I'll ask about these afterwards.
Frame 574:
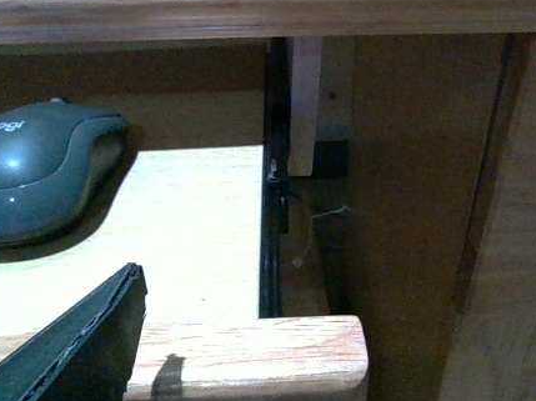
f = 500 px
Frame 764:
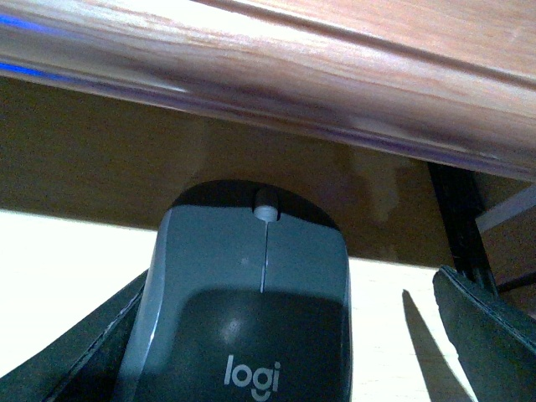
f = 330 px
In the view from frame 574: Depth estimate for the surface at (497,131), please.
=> The surface at (497,131) is at a depth of 264 millimetres.
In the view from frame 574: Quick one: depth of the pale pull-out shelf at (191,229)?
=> The depth of the pale pull-out shelf at (191,229) is 193 millimetres.
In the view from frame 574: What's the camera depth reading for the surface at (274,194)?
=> The camera sees the surface at (274,194) at a depth of 207 millimetres.
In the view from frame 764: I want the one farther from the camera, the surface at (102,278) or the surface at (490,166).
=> Between the surface at (102,278) and the surface at (490,166), the greater distance from the camera belongs to the surface at (102,278).
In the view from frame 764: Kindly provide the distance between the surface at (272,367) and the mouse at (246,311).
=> The 3D distance between the surface at (272,367) and the mouse at (246,311) comes to 14 millimetres.
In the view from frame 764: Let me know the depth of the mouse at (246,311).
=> The distance from the camera to the mouse at (246,311) is 80 millimetres.
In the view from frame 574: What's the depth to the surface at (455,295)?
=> The range from the camera to the surface at (455,295) is 355 millimetres.
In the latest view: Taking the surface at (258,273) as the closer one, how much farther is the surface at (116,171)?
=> Along the viewing axis, the surface at (116,171) lies beyond the surface at (258,273) by 36 millimetres.
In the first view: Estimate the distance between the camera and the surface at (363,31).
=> Looking through the camera, the surface at (363,31) is about 212 millimetres away.
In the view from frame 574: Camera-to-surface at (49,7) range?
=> By my estimate, the surface at (49,7) is 206 millimetres from the camera.
